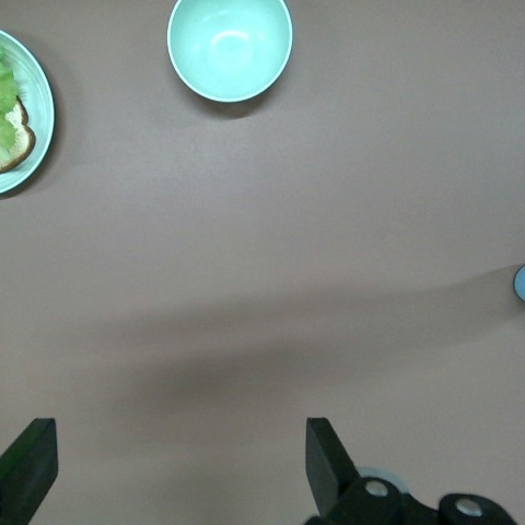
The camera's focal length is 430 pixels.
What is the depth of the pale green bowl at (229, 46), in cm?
46.9
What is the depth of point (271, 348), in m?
0.548
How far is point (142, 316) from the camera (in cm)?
54.3
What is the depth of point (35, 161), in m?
0.505
